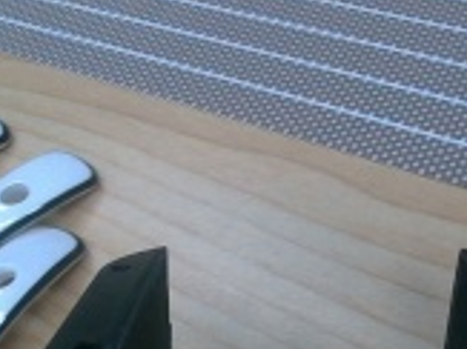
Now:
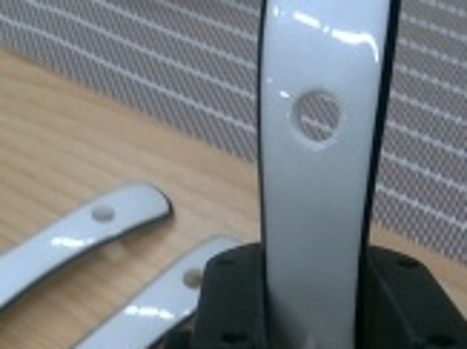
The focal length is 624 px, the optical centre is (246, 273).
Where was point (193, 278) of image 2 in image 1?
[10, 196]
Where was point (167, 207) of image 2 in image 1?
[2, 132]
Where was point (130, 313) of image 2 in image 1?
out of view
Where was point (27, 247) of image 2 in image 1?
out of view
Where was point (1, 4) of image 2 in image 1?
out of view
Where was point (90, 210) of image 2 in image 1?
out of view
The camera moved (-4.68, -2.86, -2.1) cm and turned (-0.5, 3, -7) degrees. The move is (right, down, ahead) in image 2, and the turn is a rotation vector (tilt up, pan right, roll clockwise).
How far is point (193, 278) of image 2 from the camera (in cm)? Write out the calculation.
In image 1: (10, 196)
Lens distortion: small
Without the rotation = (10, 196) rotated by (0.5, -3, 7) degrees = (-17, 158)
Parallax in x = -17 - 193 = -210 px
Pixels from centre = -17 - 246 = -263 px
Depth = (focal length * move right - pixels from centre * move ahead) / parallax = (624 * (-4.68) - (-263) * (-2.1)) / (-210) = (-2920.32 - 552.3) / (-210) = -3472.62 / (-210) = 16.5 cm
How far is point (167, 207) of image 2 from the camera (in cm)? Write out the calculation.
In image 1: (2, 132)
Lens distortion: small
Without the rotation = (2, 132) rotated by (0.5, -3, 7) degrees = (-17, 92)
Parallax in x = -17 - 167 = -184 px
Pixels from centre = -17 - 246 = -263 px
Depth = (focal length * move right - pixels from centre * move ahead) / parallax = (624 * (-4.68) - (-263) * (-2.1)) / (-184) = (-2920.32 - 552.3) / (-184) = -3472.62 / (-184) = 18.9 cm
